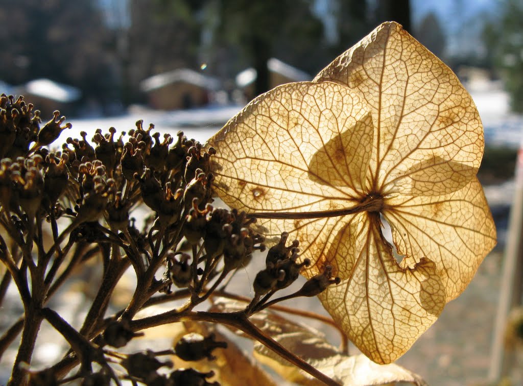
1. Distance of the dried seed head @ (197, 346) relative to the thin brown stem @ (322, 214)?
20 millimetres
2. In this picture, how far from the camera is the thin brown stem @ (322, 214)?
81 millimetres
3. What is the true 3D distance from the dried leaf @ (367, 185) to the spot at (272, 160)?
11 millimetres
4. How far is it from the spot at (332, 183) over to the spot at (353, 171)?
3 millimetres
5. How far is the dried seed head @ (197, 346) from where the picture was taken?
75 millimetres
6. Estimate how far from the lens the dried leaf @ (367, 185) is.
82 millimetres
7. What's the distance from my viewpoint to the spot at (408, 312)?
82 millimetres
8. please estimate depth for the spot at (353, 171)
81 millimetres
